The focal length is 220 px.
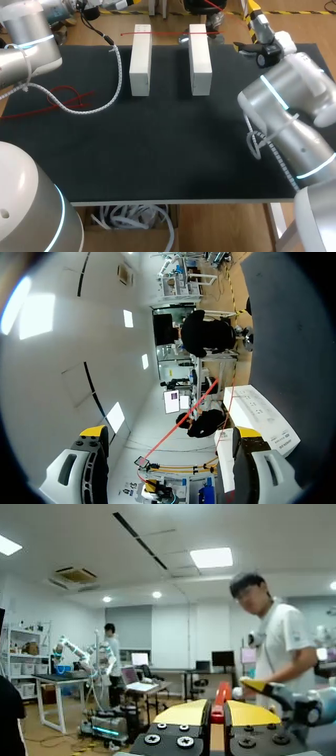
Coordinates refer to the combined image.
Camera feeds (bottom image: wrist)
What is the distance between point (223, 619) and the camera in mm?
5021

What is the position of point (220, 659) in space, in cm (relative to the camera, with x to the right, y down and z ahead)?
(111.1, 64.8, 453.4)

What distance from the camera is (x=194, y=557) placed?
3155 mm

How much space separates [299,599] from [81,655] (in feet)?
15.689

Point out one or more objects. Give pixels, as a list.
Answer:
- small red strip (220,703)

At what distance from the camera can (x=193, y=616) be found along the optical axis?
5.266 meters

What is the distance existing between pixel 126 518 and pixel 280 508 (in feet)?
5.722

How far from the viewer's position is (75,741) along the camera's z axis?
7.600ft

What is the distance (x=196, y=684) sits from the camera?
3.863m

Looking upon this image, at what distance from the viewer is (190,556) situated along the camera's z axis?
3230 mm

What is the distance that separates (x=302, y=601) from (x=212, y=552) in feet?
9.947

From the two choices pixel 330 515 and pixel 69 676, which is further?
pixel 69 676

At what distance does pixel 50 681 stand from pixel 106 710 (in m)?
0.859

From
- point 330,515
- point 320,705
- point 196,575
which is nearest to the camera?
point 320,705

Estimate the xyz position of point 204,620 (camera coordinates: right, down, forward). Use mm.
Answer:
(897, -220, 5169)

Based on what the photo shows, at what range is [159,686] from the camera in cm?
261.9

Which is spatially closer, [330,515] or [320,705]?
[320,705]

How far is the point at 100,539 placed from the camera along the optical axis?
268.0cm
